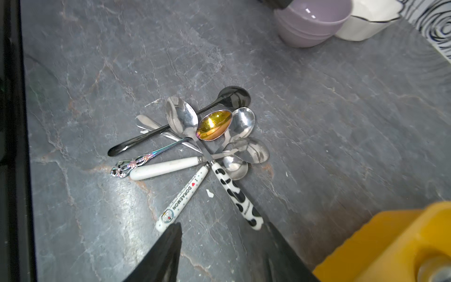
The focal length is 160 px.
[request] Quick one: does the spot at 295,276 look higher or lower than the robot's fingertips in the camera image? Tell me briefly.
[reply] In the camera image, the spot at 295,276 appears lower than the robot's fingertips.
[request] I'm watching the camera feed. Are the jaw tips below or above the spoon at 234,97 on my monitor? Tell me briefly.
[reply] In the photo, the jaw tips are below the spoon at 234,97.
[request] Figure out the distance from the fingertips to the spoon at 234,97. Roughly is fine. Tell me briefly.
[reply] Something like 7 inches.
